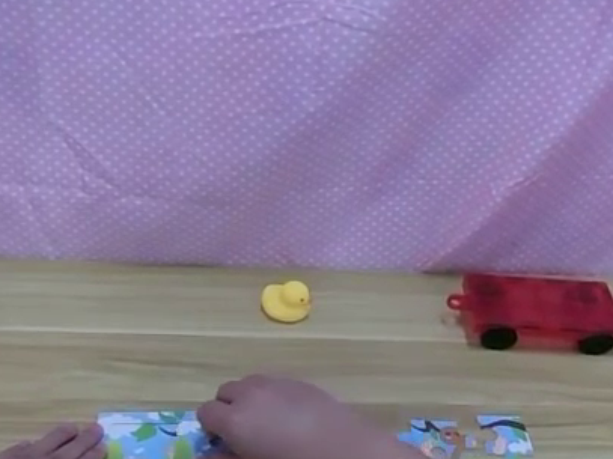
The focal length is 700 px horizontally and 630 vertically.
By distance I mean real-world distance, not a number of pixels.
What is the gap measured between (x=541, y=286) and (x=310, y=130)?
11.92 inches

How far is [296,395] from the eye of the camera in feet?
1.606

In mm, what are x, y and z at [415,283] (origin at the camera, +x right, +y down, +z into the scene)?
(119, 66, 760)

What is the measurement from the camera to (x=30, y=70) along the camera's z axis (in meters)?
0.631

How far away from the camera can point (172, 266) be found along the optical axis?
759 mm

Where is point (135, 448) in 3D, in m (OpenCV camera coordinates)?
(-0.138, 0.197, 0.567)

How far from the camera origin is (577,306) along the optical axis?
699 mm

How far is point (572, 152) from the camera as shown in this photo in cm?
66.5

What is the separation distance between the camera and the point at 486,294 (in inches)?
27.91

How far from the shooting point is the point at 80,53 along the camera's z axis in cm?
62.5

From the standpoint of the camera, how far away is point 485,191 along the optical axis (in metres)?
0.705

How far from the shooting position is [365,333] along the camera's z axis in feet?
2.270

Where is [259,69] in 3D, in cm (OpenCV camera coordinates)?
(-4.1, -15.5, 60.6)
